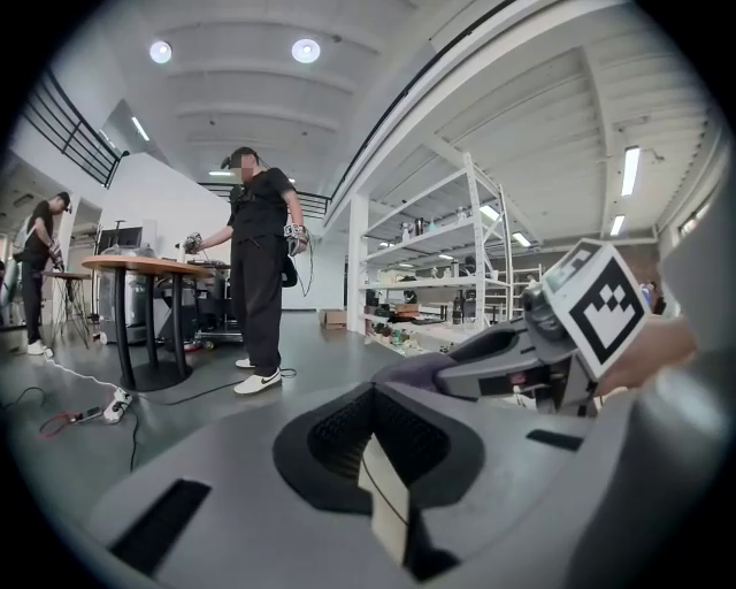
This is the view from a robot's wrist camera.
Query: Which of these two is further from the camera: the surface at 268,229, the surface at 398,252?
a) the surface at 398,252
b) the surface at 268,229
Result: a
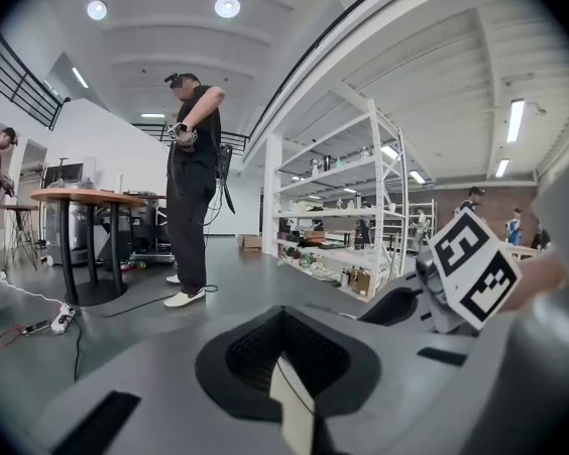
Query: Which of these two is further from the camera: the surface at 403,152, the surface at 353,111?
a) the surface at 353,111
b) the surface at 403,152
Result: a
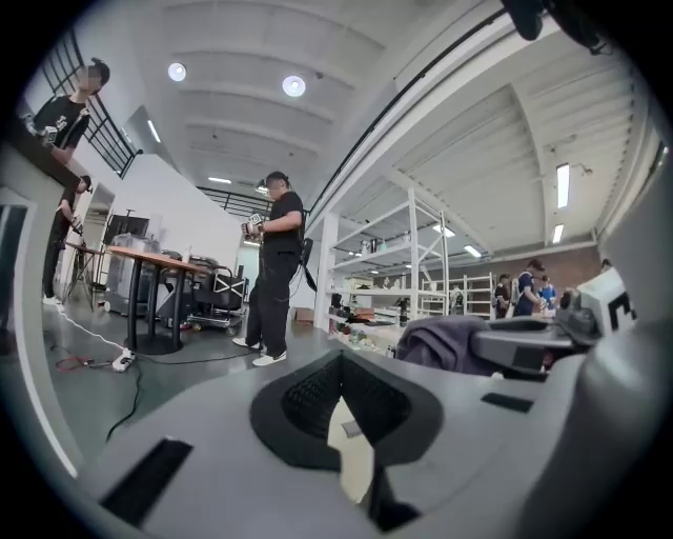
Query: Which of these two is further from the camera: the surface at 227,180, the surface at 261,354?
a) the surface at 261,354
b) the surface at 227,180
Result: b
